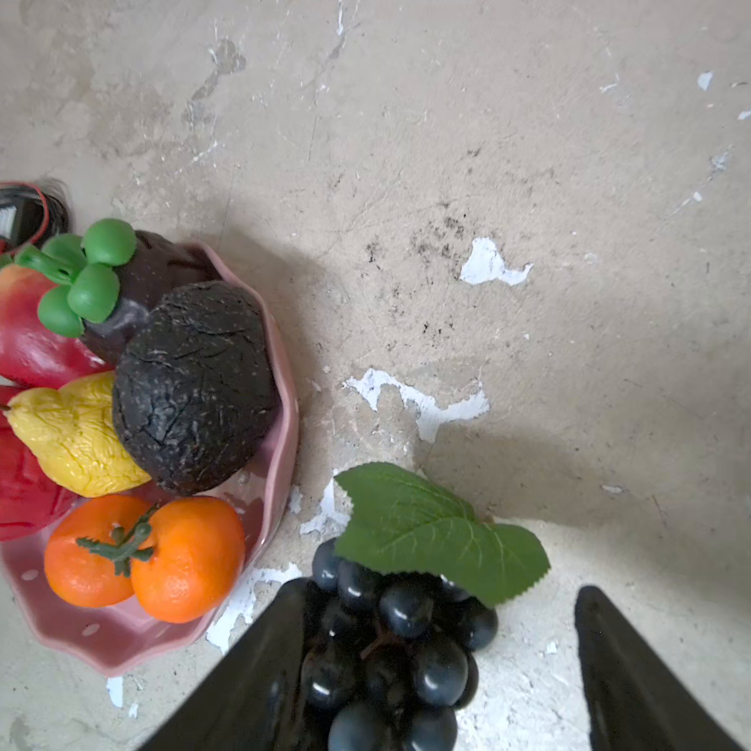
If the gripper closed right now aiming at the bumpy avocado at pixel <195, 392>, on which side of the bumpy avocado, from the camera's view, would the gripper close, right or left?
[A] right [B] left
A
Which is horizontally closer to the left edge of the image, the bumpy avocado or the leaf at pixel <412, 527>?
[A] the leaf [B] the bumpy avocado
B
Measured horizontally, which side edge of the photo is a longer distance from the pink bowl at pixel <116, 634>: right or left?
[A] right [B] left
A
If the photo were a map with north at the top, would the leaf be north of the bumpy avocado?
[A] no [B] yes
A
